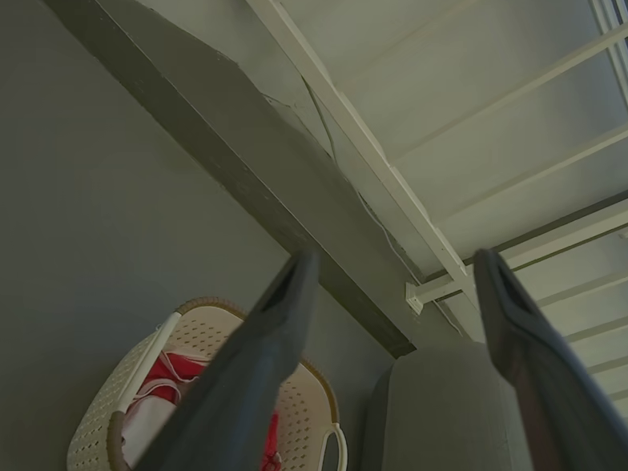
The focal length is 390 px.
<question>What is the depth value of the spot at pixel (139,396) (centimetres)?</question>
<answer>around 47.5 centimetres</answer>
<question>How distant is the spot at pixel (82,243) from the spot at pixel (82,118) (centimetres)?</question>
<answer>around 20.7 centimetres</answer>
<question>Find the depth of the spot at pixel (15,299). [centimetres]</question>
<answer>around 47.0 centimetres</answer>
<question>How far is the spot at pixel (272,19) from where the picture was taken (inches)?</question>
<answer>around 28.6 inches</answer>
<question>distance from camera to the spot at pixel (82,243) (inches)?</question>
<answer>around 21.8 inches</answer>
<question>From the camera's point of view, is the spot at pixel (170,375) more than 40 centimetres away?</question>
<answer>yep</answer>
